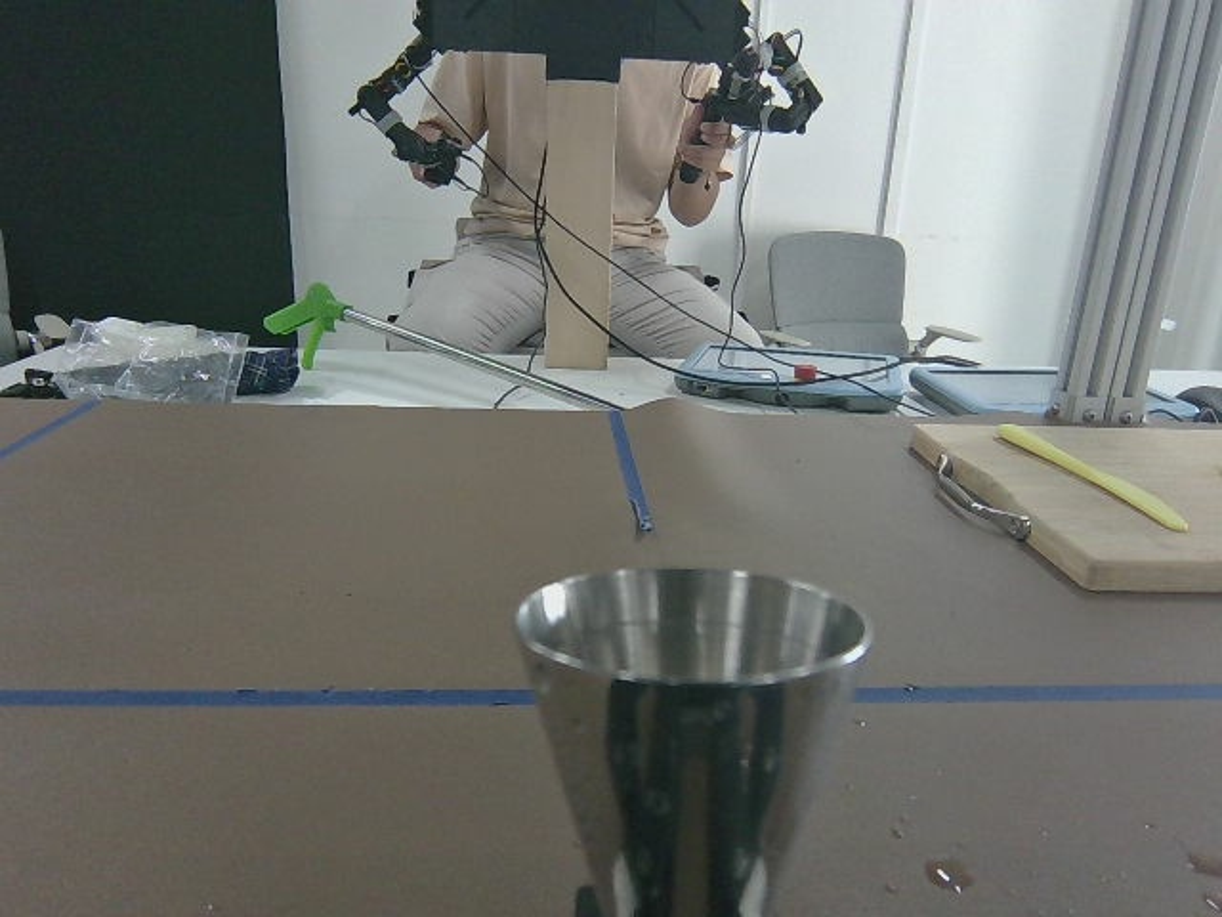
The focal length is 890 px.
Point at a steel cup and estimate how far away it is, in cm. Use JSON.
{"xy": [694, 688], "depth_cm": 17.0}
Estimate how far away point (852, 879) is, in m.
0.26
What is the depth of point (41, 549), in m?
0.44
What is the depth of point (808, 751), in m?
0.18
